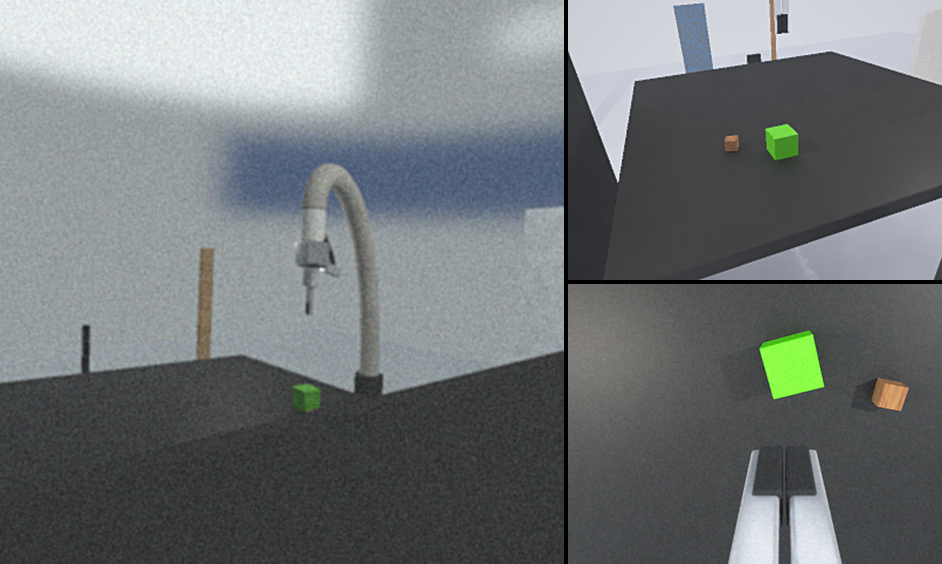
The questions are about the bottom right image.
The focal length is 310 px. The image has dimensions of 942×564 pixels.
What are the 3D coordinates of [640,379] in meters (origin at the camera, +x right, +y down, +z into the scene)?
(-0.123, -0.049, 0.347)

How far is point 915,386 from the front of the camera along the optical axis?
32.0 cm

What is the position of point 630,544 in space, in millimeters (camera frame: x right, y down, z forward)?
(-167, 162, 432)

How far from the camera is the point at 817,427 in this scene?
0.347 meters

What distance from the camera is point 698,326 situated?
32.0 cm

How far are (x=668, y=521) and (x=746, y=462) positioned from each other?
0.449 feet

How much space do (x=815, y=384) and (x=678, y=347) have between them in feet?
0.494

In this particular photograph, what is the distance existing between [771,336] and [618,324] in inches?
6.12

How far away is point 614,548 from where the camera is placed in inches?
17.23

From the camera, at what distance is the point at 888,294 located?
0.955 ft

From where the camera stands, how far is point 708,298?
31.0cm

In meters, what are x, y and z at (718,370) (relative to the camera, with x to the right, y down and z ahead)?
(-0.039, -0.057, 0.335)

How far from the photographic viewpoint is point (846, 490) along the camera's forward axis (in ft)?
1.222

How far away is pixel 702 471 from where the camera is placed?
38.1 centimetres

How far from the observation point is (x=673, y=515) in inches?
16.09

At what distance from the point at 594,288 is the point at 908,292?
0.305 m
